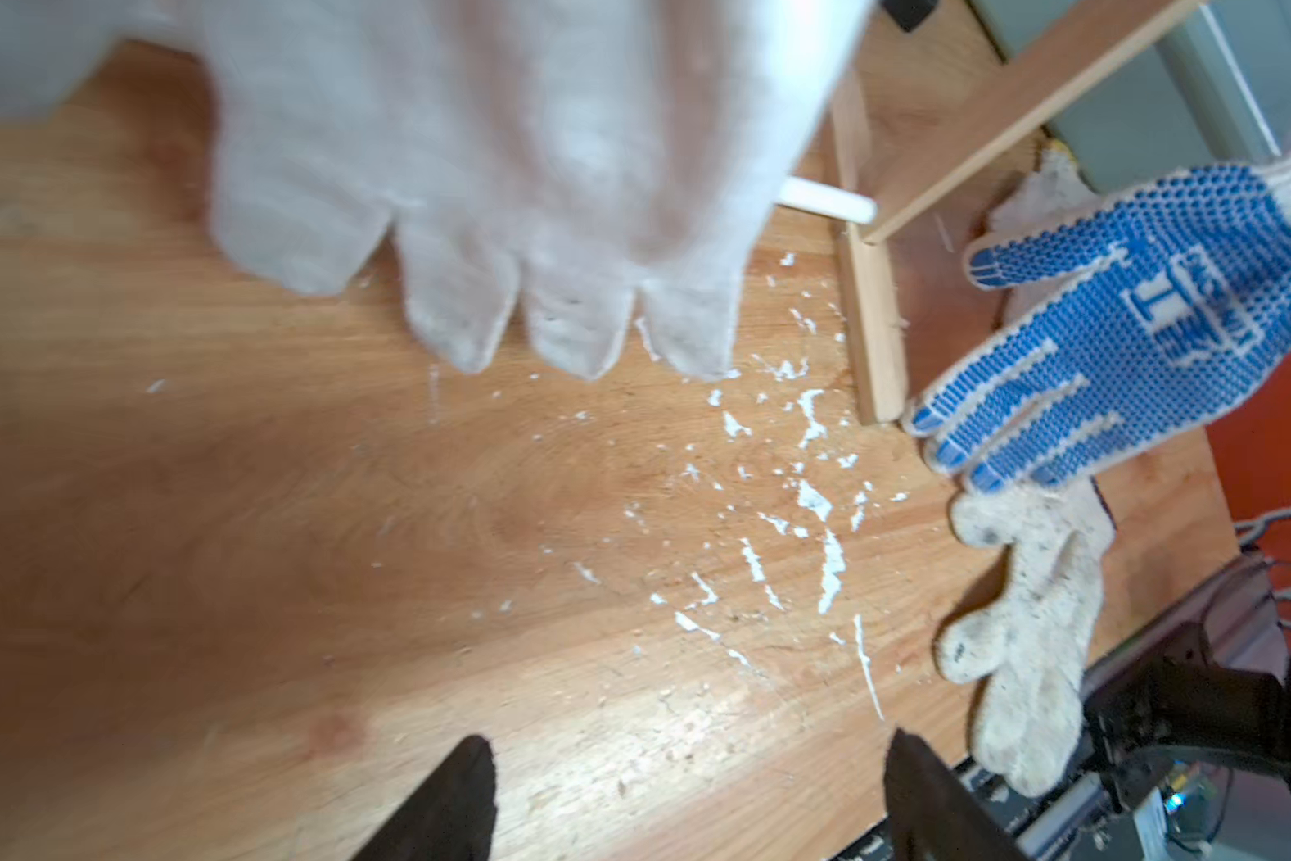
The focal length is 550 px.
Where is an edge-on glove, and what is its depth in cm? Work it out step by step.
Pixel: (1224, 257)
Edge pixels: (1148, 184), (1231, 409)
Span in the image = √((1231 − 1148)² + (409 − 184)²) = 240 px
Real span ≈ 10.5 cm
Distance = focal length × real span / span in the image = 550 × 10.5 / 240 = 24.1 cm
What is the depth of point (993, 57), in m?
0.44
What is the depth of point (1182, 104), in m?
0.42
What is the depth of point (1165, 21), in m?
0.20
